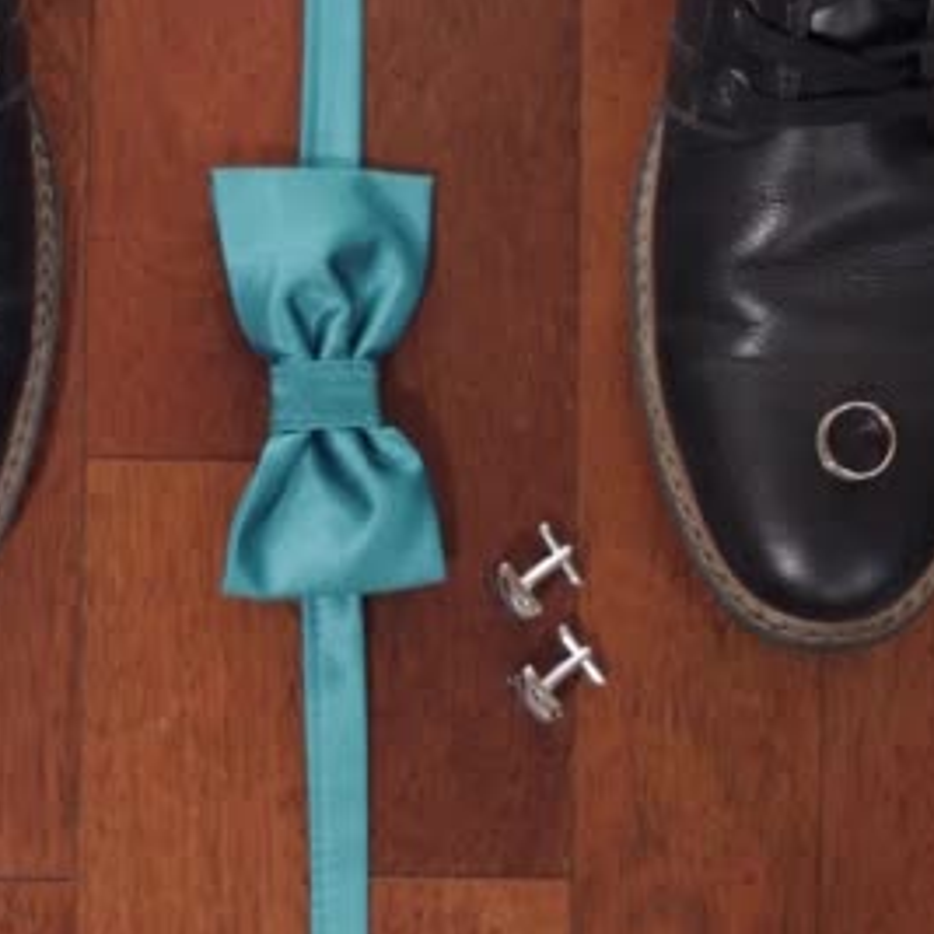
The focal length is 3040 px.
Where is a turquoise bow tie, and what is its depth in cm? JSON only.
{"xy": [327, 379], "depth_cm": 80.1}
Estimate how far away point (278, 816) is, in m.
0.815
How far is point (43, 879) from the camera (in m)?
0.815
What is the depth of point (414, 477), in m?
0.802
